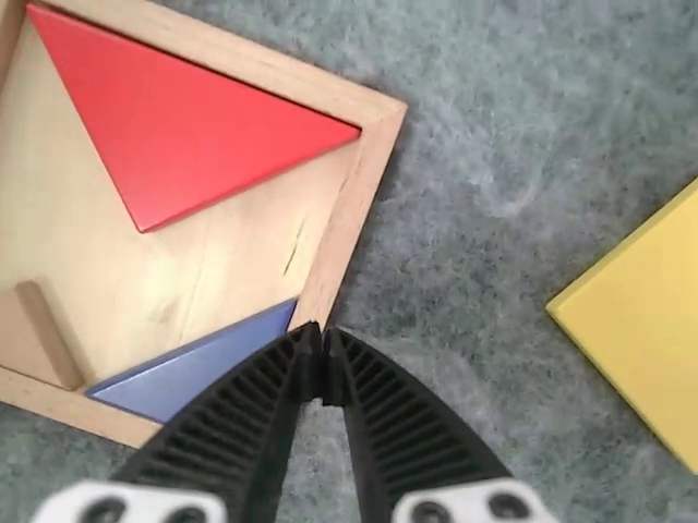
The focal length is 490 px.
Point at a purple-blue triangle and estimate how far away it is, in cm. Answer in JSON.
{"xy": [154, 391], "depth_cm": 15.0}
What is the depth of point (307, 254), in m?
0.150
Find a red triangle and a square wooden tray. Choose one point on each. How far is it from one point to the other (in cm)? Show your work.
Red triangle: at (185, 135), depth ≈ 14.0 cm
Square wooden tray: at (129, 294), depth ≈ 15.1 cm
Gap in the image plane ≈ 5.0 cm
Depth gap = 15.1 - 14.0 = 1.1 cm
Straight-line distance = √(gap in the image plane² + depth gap²) = √(5.0² + 1.1²) = 5.1 cm
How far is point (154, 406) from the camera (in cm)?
15.0
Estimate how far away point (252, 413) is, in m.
0.095
